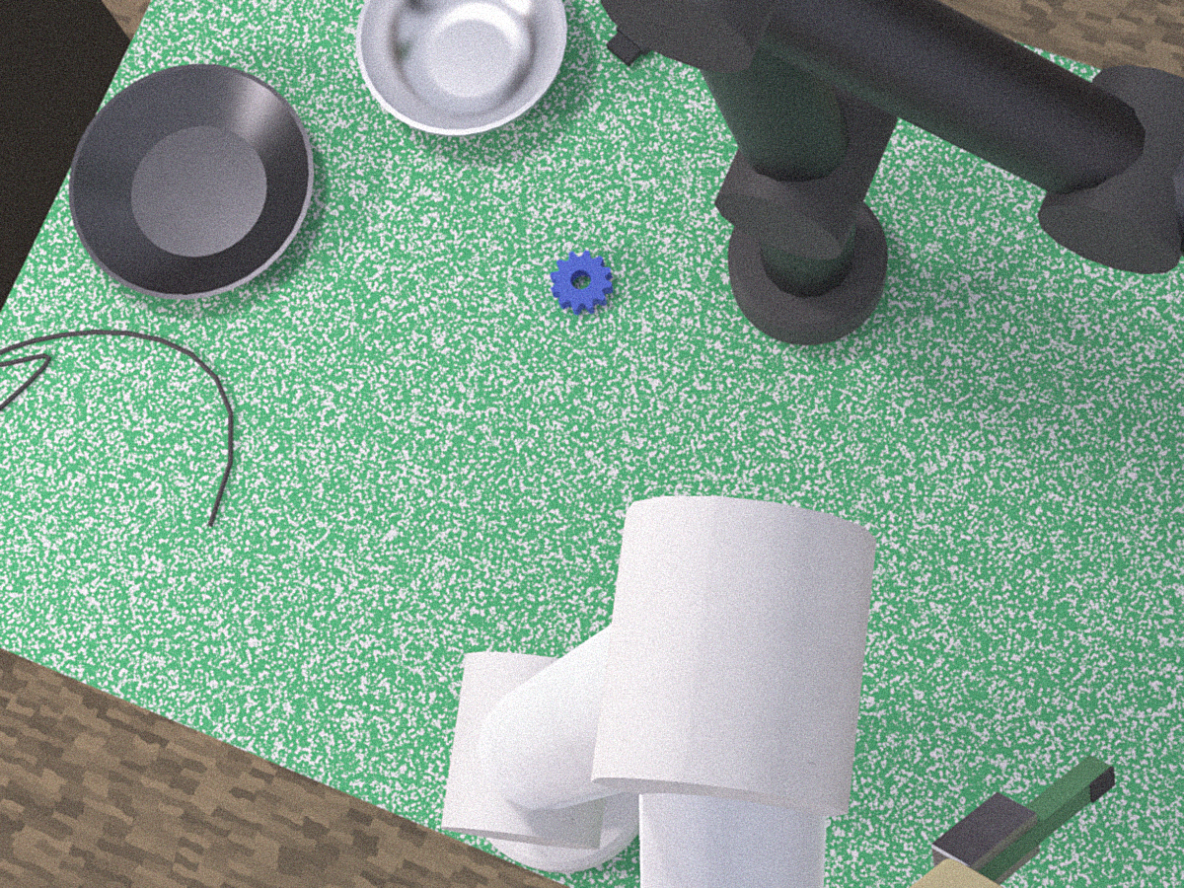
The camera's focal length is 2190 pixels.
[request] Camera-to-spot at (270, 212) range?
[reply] Maybe 1.33 m.
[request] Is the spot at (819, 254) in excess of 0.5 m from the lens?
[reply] yep
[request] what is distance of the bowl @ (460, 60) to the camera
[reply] Around 1.34 m.
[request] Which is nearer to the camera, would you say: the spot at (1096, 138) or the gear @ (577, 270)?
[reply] Looks like the spot at (1096, 138).
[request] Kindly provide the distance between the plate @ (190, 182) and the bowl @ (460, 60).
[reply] About 0.18 m.
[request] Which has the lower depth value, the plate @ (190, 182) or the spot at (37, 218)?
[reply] The plate @ (190, 182) is closer to the camera.
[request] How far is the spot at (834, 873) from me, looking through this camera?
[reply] About 1.21 m.
